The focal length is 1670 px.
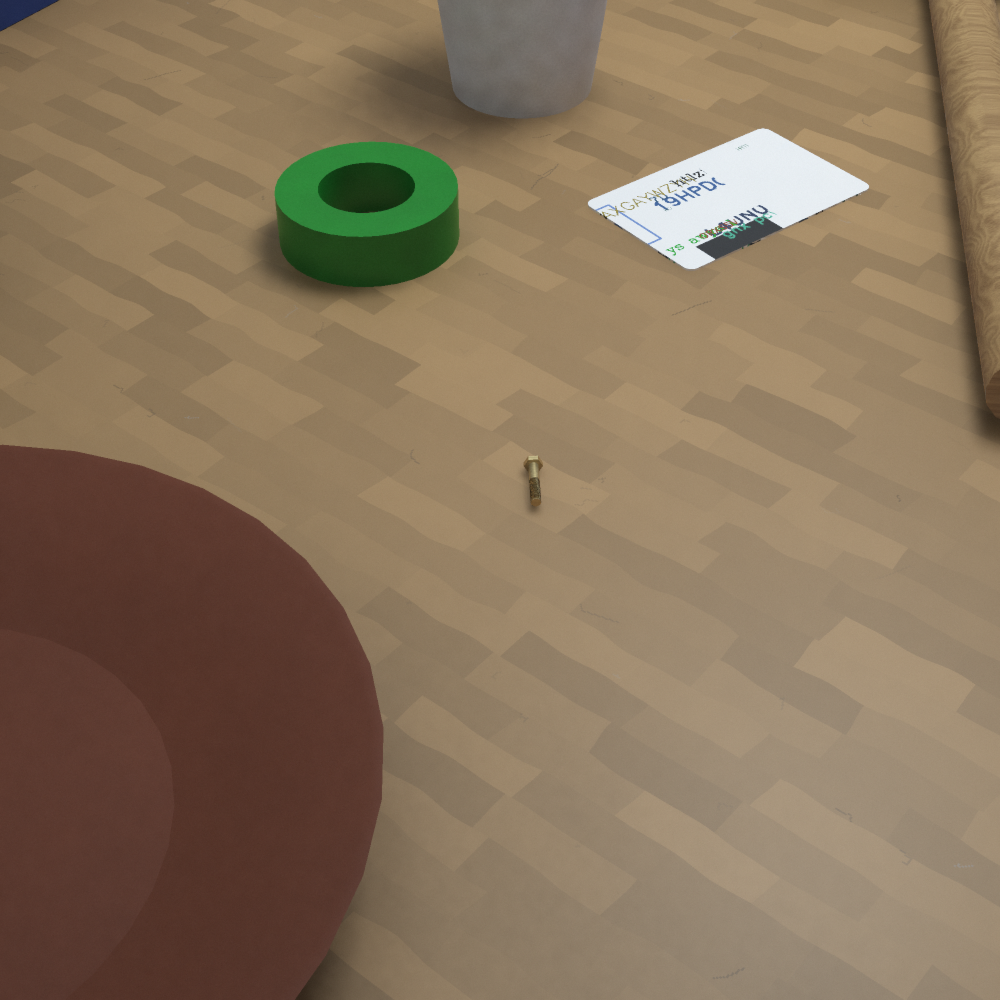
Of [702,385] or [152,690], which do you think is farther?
[702,385]

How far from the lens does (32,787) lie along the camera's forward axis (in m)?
0.379

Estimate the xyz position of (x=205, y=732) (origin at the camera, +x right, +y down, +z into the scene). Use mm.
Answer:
(-68, 54, 387)

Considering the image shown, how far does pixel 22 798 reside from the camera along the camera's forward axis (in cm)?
37.7

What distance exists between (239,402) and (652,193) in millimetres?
174

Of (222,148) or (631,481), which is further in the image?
(222,148)

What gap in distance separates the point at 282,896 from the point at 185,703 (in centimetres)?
7.0

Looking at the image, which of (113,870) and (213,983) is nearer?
(213,983)

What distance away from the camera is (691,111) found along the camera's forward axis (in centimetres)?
62.4

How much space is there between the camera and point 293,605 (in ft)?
1.311

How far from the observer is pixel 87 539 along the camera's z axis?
427mm

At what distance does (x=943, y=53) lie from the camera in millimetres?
620

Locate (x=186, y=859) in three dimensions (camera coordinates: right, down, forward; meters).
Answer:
(-0.068, 0.078, 0.362)

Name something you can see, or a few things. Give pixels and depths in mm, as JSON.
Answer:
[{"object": "card", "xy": [727, 198], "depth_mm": 576}]

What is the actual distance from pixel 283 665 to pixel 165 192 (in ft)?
0.822

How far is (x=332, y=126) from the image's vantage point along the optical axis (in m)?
0.617

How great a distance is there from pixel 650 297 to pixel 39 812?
10.13 inches

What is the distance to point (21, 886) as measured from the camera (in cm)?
35.9
